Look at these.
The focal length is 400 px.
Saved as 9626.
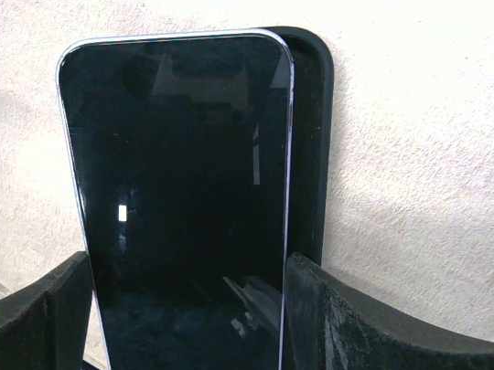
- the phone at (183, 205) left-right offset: Left by 0.2 cm
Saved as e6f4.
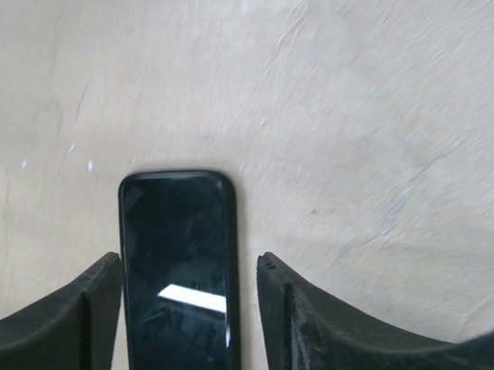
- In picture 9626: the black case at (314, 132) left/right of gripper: Right
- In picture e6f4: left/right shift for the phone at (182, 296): Left by 0.5 cm
